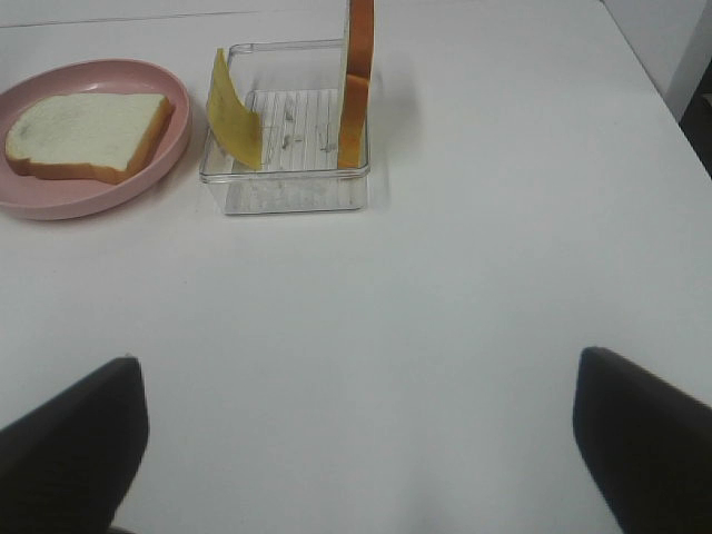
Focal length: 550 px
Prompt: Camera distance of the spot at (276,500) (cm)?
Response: The spot at (276,500) sits about 31.9 cm away.

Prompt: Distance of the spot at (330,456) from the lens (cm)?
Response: The spot at (330,456) sits about 33.2 cm away.

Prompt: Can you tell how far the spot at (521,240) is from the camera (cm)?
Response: I'd estimate 42.8 cm.

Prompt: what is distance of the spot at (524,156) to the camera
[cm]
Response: Around 48.8 cm.

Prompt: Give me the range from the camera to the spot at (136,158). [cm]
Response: 49.0 cm.

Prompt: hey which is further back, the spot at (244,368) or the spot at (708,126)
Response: The spot at (708,126).

